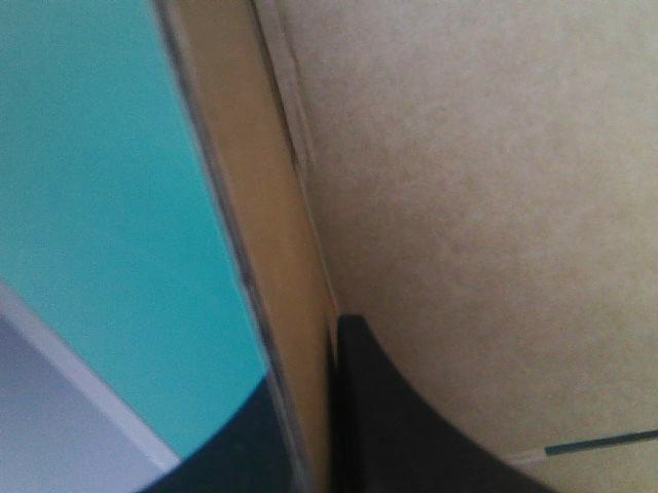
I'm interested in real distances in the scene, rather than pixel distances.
The segment joining pixel <342, 354> and pixel <292, 459> has a length of 3 centimetres.
Comparing pixel <364, 367> with pixel <414, 439>, the object at greater depth is pixel <364, 367>.
Pixel <292, 459> has a depth from the camera of 7 centimetres.
The scene depth at pixel <495, 466> is 6 centimetres.
Pixel <342, 354> appears at a camera distance of 10 centimetres.
